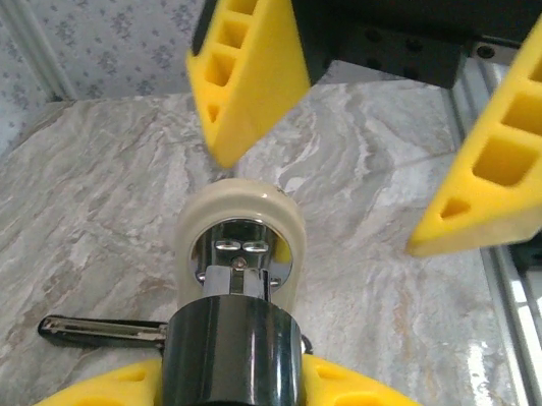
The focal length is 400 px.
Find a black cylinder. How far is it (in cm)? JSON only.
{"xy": [232, 391], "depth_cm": 6.2}
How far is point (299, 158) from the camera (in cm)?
55.6
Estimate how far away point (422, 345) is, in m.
0.37
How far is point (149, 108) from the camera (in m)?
0.70
